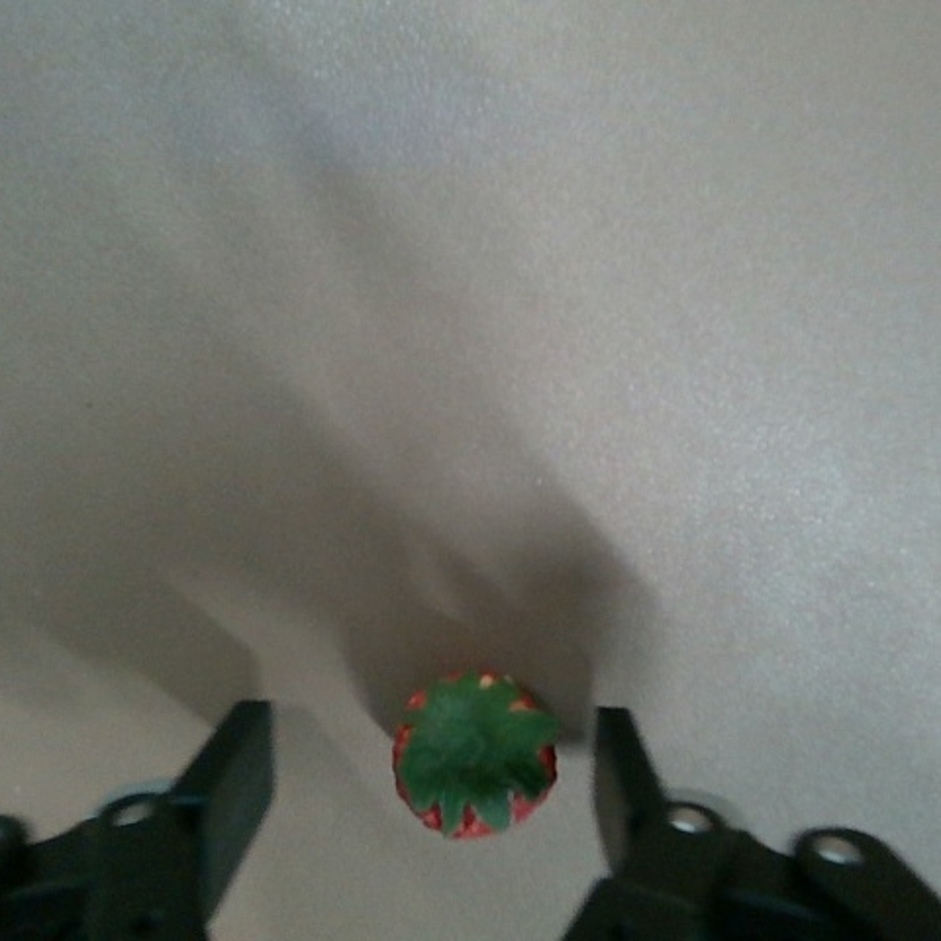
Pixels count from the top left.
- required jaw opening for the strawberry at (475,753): 3.2 cm
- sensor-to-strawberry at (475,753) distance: 14.9 cm
